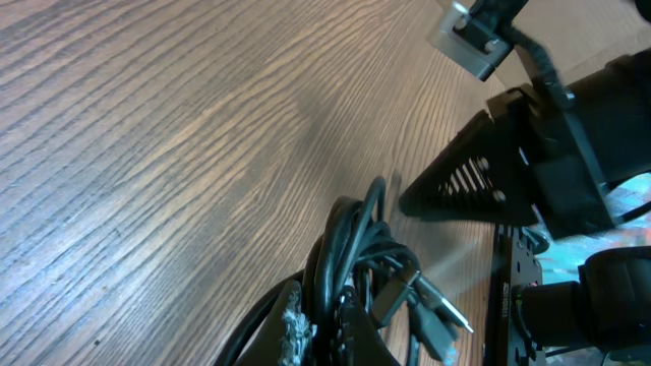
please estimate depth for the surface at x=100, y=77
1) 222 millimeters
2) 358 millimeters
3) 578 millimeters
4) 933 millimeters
1) 222 millimeters
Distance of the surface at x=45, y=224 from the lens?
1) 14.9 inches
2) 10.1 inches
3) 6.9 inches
3) 6.9 inches
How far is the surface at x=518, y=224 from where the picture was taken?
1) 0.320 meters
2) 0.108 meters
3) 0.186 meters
3) 0.186 meters
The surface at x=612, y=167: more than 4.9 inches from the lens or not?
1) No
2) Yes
2) Yes
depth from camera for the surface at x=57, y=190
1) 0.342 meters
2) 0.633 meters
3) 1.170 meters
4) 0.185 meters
4) 0.185 meters
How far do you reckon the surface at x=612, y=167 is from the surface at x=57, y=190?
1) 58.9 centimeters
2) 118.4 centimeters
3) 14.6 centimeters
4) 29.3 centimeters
4) 29.3 centimeters
